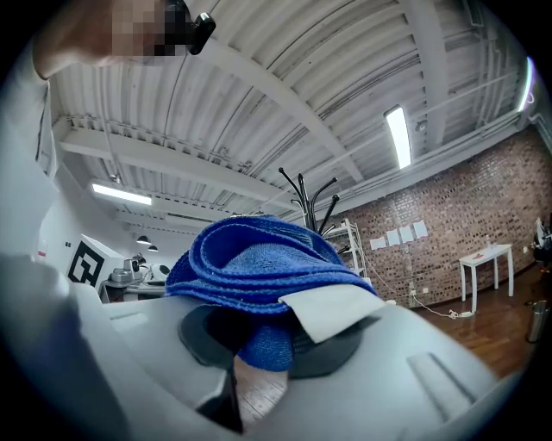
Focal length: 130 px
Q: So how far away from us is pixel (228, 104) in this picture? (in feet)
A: 3.4 ft
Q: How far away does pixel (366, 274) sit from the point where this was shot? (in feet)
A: 6.4 ft
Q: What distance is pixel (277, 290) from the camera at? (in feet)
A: 0.2 ft
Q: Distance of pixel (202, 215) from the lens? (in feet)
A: 10.5 ft
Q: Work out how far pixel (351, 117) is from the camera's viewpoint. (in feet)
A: 3.9 ft
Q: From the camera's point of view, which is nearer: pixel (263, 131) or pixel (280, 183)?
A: pixel (263, 131)
